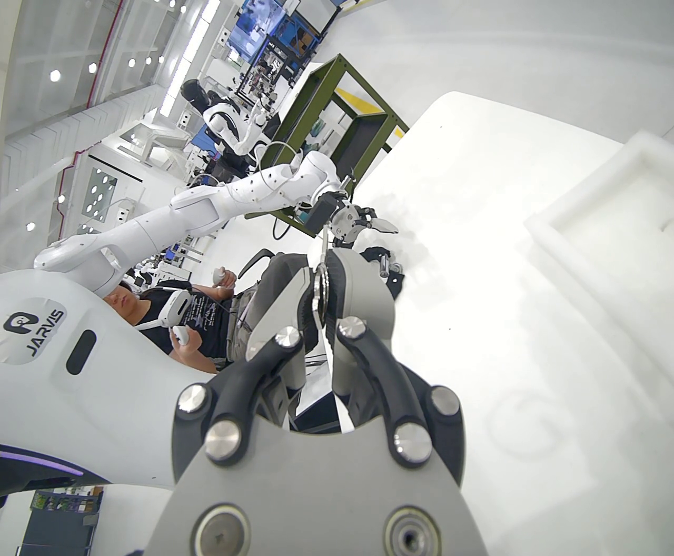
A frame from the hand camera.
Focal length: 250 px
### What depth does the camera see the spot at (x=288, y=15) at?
Roughly 3.96m from the viewpoint.

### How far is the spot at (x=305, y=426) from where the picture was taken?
It's about 0.94m away.

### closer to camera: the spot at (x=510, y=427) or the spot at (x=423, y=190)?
That would be the spot at (x=510, y=427).

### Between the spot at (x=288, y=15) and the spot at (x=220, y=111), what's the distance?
About 3.74m apart.

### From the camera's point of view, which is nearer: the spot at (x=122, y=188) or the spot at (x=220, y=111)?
The spot at (x=220, y=111) is closest.

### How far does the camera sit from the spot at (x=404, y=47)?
That's 2.24m.

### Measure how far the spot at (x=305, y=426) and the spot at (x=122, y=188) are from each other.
Best guess: 6.20m.

